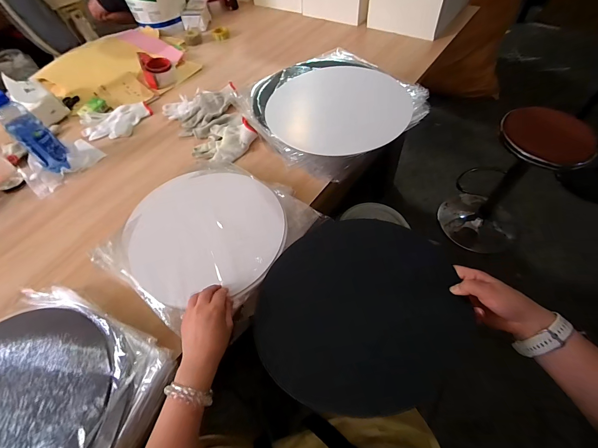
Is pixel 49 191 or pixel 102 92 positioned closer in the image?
pixel 49 191

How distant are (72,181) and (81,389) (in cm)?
55.4

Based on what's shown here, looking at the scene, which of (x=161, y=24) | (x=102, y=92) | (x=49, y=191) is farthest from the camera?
(x=161, y=24)

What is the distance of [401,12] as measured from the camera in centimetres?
101.7

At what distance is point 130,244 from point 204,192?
0.18 meters

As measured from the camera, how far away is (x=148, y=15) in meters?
1.11

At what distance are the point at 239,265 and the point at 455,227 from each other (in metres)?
1.30

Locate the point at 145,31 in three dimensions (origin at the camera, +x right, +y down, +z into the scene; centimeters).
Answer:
(-60.6, -76.0, 113.9)

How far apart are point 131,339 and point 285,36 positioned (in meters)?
1.16

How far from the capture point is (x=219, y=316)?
1.360 feet

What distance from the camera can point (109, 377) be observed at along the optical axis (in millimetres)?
414

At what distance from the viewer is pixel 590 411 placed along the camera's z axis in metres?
0.34

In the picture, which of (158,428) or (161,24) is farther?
(161,24)

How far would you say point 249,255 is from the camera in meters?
0.53

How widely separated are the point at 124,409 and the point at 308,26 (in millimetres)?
1331

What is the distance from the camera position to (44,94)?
0.84 m

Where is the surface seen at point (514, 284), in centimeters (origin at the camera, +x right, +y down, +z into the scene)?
(99.3, 27.7, 132.9)

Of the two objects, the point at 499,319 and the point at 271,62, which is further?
the point at 271,62

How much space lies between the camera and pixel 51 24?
3.714ft

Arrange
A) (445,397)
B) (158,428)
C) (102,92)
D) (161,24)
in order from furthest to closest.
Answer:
(161,24) → (445,397) → (102,92) → (158,428)

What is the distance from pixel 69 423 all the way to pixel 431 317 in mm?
998

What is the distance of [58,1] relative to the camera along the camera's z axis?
108.3 centimetres

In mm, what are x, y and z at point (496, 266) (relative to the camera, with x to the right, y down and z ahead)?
(892, 194, 1303)
